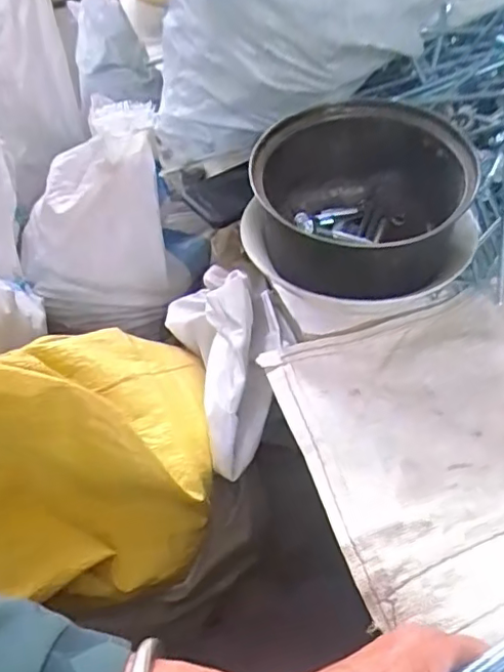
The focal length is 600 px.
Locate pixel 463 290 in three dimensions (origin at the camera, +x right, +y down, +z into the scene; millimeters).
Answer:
(183, -39, 522)

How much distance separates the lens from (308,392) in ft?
1.497

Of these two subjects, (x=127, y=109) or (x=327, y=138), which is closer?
(x=327, y=138)

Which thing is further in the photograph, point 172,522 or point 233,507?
point 233,507

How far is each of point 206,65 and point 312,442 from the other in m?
0.435

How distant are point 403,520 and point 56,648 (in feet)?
0.718

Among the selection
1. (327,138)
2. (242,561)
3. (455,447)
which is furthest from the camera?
(242,561)

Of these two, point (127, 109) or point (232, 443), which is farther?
point (127, 109)

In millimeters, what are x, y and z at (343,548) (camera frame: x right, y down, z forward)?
(59, 136, 377)

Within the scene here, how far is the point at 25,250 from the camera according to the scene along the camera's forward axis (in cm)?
82.9

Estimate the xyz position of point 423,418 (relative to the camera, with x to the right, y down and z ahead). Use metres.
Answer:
(0.125, 0.060, 0.435)

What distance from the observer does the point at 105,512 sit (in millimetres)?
515

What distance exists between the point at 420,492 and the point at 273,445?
11.22 inches

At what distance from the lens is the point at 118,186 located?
742 millimetres

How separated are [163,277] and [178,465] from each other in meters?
0.322

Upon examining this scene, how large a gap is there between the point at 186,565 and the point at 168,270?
0.394m

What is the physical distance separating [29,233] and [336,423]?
556 millimetres

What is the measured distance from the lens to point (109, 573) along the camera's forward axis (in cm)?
48.6

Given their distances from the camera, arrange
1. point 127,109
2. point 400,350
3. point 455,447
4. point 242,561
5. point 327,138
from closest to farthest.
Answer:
point 455,447 < point 400,350 < point 327,138 < point 242,561 < point 127,109

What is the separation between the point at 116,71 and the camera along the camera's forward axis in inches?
42.55

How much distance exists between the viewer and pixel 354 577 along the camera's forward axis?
368 millimetres

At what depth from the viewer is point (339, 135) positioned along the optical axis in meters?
0.541

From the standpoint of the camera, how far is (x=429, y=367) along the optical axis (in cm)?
46.8
